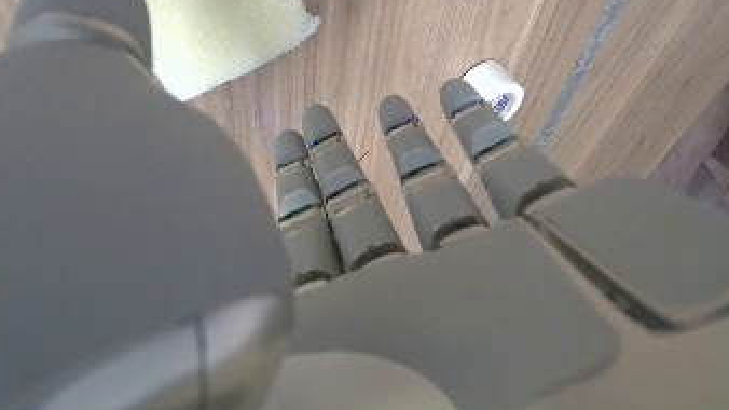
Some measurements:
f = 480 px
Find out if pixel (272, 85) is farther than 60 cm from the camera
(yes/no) no
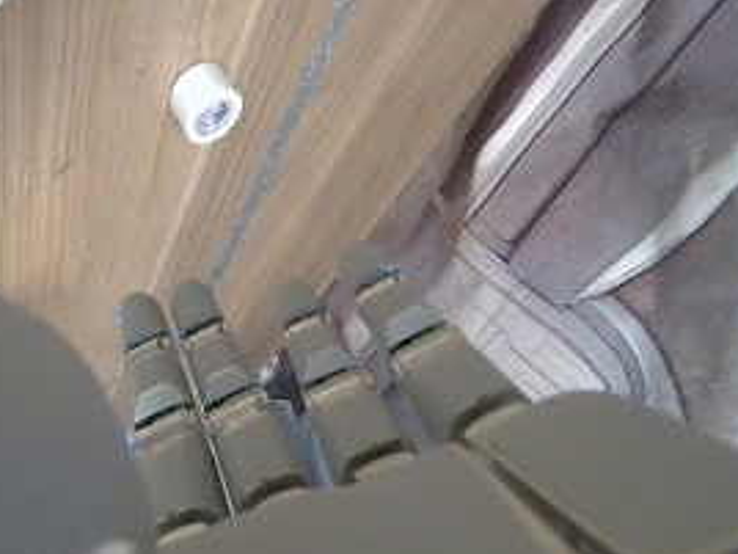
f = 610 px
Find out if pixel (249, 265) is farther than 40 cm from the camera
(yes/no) yes
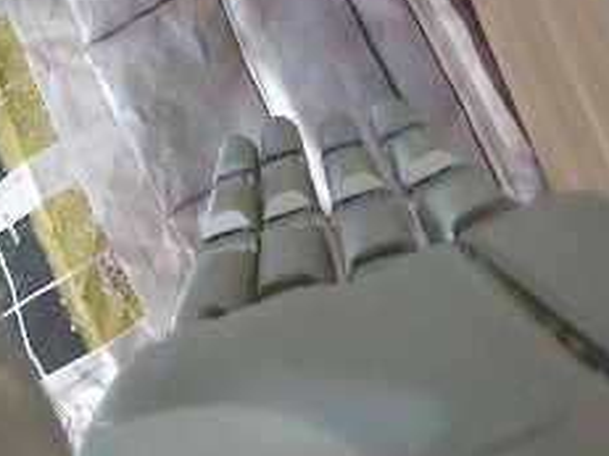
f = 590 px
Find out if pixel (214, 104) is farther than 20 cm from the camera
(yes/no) yes
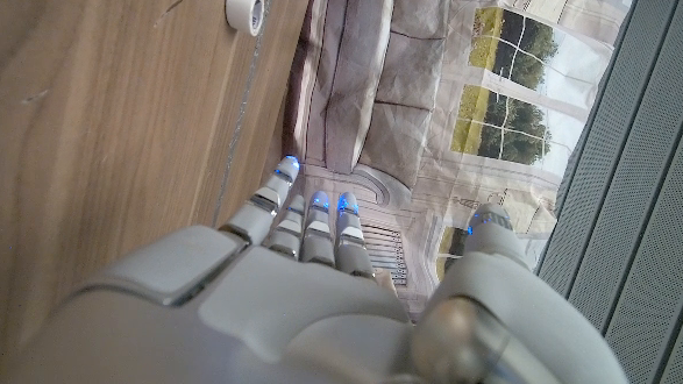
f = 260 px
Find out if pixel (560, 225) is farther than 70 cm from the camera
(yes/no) yes
